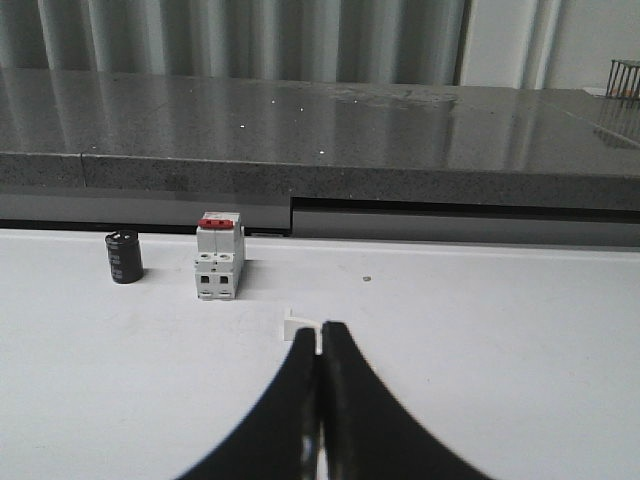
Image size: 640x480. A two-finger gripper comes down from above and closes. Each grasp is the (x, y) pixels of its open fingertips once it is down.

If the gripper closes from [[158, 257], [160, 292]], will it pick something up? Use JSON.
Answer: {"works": false, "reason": "misses"}

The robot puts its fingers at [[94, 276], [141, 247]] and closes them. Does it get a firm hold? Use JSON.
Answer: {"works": true}

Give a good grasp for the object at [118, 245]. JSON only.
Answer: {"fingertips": [[97, 267], [152, 259]]}

